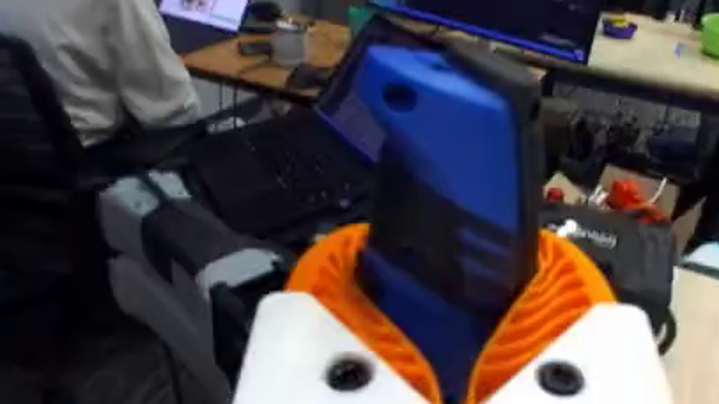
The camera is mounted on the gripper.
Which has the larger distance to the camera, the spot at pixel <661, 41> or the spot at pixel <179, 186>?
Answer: The spot at pixel <661, 41>.
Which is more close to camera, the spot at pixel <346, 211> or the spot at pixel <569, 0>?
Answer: The spot at pixel <346, 211>.
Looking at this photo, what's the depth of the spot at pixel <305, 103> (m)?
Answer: 1.59 metres.
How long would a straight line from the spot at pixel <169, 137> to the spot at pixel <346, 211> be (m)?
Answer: 0.82 metres.
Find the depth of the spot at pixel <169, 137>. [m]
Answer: 1.61 metres.
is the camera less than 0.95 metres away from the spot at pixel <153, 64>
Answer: No.
